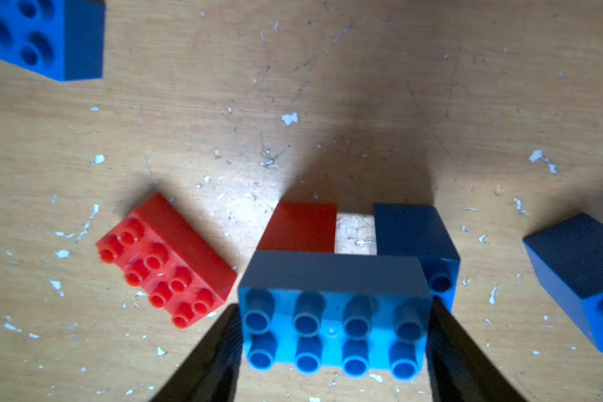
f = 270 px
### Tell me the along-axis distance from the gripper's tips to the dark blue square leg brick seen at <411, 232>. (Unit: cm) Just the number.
2.8

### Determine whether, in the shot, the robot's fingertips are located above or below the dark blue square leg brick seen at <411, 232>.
below

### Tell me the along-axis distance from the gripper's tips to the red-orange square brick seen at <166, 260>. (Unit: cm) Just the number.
3.5

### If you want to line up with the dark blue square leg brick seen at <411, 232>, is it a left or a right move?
right

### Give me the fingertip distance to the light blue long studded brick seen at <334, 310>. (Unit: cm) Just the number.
1.9

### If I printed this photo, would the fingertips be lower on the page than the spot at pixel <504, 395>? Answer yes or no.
no

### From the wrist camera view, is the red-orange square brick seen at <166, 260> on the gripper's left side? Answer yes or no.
yes

